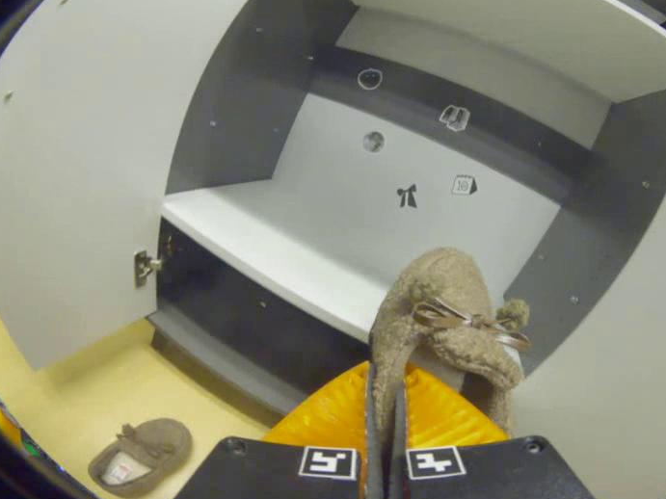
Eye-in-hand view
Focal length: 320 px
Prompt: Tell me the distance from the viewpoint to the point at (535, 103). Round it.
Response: around 37 cm

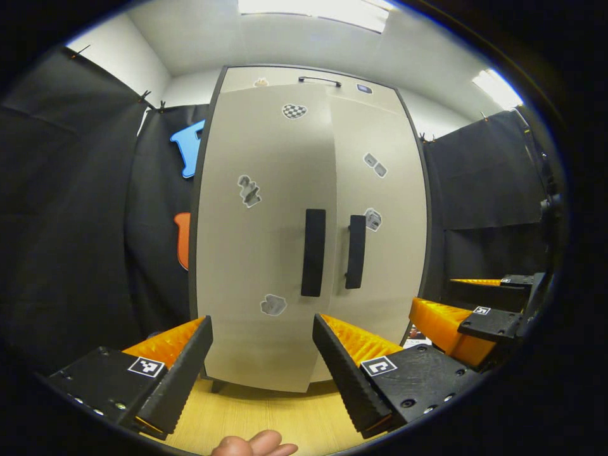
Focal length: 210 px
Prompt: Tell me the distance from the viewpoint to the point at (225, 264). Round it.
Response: around 30 cm

